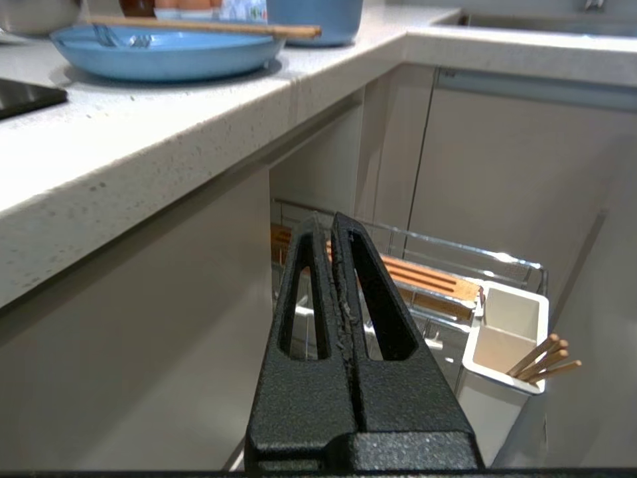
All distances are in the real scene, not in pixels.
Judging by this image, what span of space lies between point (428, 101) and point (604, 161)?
25.2 centimetres

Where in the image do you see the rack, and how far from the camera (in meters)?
(430, 279), 0.589 meters

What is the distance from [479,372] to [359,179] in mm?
360

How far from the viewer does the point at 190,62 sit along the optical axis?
0.310m

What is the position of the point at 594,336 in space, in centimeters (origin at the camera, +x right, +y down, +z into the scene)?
(30.9, 11.0, 49.9)

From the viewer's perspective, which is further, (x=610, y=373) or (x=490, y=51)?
(x=490, y=51)

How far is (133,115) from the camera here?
259 millimetres

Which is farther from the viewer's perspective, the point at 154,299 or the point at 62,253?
the point at 154,299

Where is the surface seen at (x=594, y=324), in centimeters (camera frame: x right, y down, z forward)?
(31.7, 9.9, 51.2)

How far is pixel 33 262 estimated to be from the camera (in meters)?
0.177

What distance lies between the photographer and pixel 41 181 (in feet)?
0.596

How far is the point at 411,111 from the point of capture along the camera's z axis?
68.0 cm

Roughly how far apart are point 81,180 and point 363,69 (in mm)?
382

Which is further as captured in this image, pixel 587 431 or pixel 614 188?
pixel 614 188

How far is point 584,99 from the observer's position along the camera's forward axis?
0.585m

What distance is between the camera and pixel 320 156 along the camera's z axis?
703 mm

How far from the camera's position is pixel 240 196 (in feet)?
1.229

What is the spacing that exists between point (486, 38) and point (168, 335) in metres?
0.538
